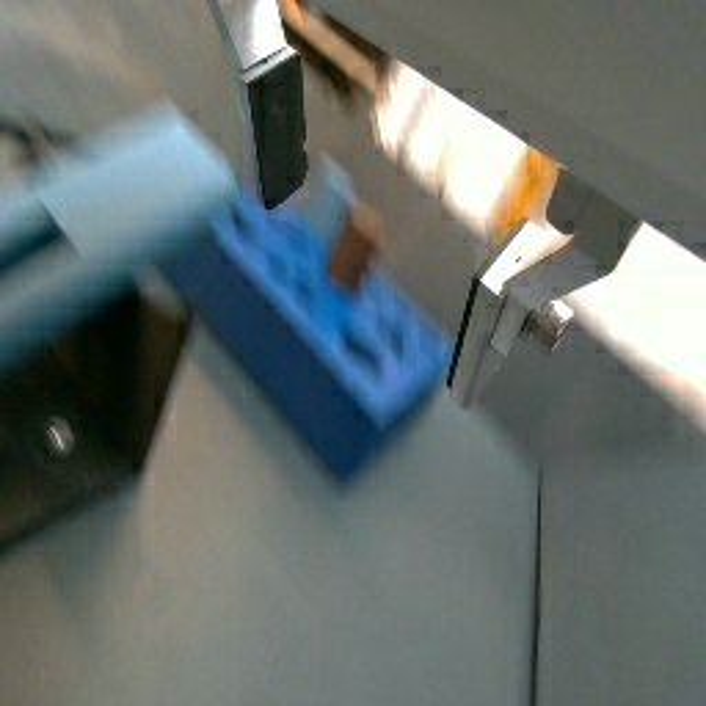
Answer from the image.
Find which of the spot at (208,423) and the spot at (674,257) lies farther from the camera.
Of the two, the spot at (208,423) and the spot at (674,257), the farther is the spot at (674,257).

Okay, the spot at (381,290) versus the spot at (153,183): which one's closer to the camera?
The spot at (381,290) and the spot at (153,183) differ in depth, and the closer of them is the spot at (153,183).

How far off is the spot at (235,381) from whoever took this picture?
The scene depth at the spot at (235,381) is 302 mm.

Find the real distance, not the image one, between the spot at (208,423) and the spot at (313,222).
The 3D distance between the spot at (208,423) and the spot at (313,222) comes to 257 mm.

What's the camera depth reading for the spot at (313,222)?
Measured from the camera, the spot at (313,222) is 469 mm away.

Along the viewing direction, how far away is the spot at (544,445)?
The range from the camera to the spot at (544,445) is 517 mm.

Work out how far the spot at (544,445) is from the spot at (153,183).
The estimated distance from the spot at (153,183) to the spot at (544,445) is 481 mm.

